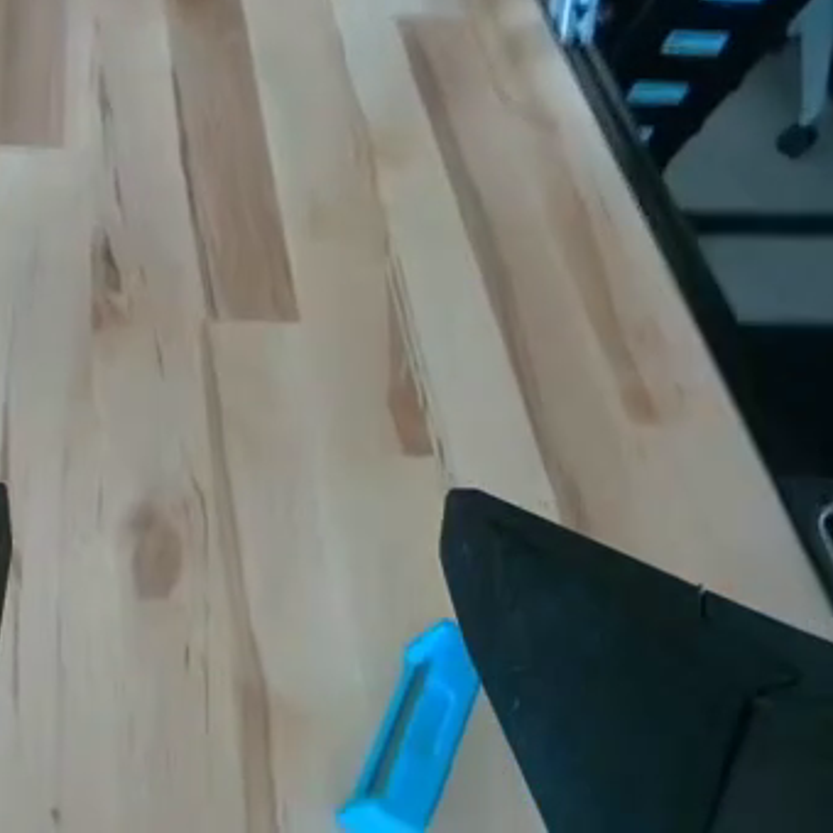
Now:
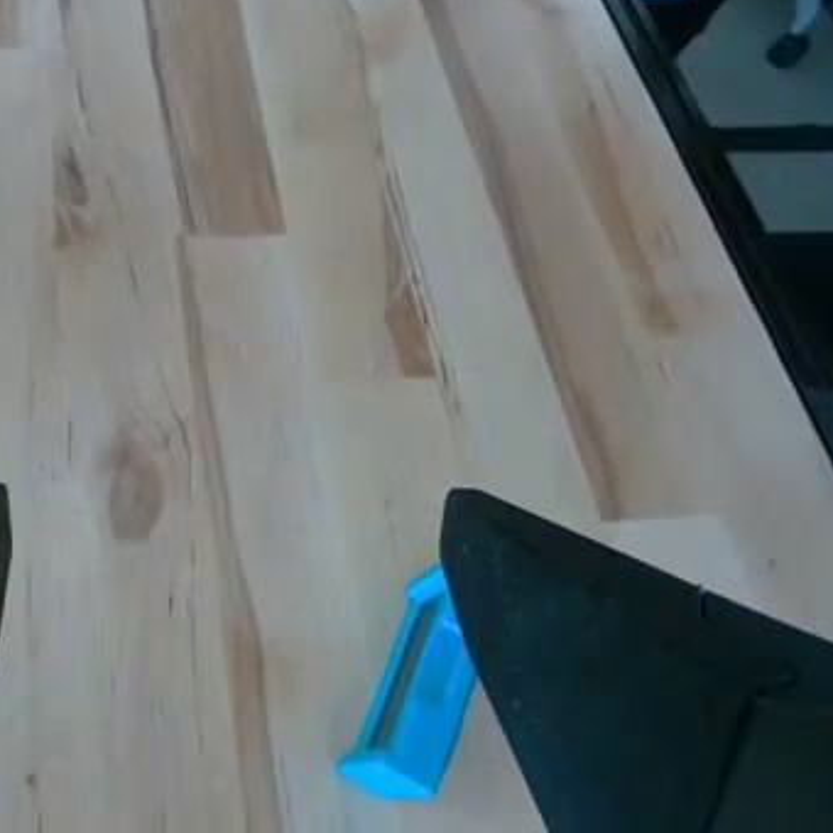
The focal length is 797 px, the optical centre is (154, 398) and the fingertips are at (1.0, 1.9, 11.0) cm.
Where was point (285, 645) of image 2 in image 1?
[290, 700]
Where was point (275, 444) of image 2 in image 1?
[285, 514]
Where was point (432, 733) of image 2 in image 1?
[421, 782]
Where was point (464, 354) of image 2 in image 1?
[458, 433]
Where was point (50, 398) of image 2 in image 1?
[82, 465]
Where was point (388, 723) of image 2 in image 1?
[382, 774]
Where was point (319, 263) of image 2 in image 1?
[329, 349]
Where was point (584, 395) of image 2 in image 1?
[570, 476]
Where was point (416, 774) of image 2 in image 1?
[407, 817]
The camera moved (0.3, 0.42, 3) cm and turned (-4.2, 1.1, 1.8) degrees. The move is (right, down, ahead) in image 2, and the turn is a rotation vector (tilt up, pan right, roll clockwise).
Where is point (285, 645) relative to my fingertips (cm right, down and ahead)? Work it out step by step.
Match in image 1: (290, 700)
Lens distortion: small
Without the rotation = (290, 700) rotated by (4.2, -1.1, -1.8) degrees = (279, 630)
Parallax in y = 630 − 645 = -15 px
Pixels from centre = 630 − 398 = 232 px
Depth = (focal length × move down − pixels from centre × move ahead) ÷ parallax = (797 × 0.42 − 232 × 3) ÷ (-15) = (334.74 − 696) ÷ (-15) = -361.26 ÷ (-15) = 24.1 cm
Right of the camera = (x − centre x) × depth ÷ focal length = (285 − 154) × 24.1 ÷ 797 = 4.0 cm
Down from the camera = (y − centre y) × depth ÷ focal length = (645 − 398) × 24.1 ÷ 797 = 7.5 cm
From the fingertips = (right, down, depth) − fingertips = (4.0, 7.5, 24.1) − (1.0, 1.9, 11.0) = (3.0, 5.6, 13.1) cm
Is that point where the fingertips would close? no
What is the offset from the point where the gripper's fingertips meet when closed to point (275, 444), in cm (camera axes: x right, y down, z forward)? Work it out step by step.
Match in image 1: (285, 514)
Lens distortion: small
Without the rotation = (285, 514) rotated by (4.2, -1.1, -1.8) degrees = (271, 451)
Parallax in y = 451 − 444 = 7 px, too small to triangulate
Estimated depth ≈ 26.7 cm
Right of the camera = (x − centre x) × depth ÷ focal length = (275 − 154) × 26.7 ÷ 797 = 4.1 cm
Down from the camera = (y − centre y) × depth ÷ focal length = (444 − 398) × 26.7 ÷ 797 = 1.5 cm
From the fingertips = (right, down, depth) − fingertips = (4.1, 1.5, 26.7) − (1.0, 1.9, 11.0) = (3.1, -0.4, 15.7) cm
Is that point where the fingertips would close? no
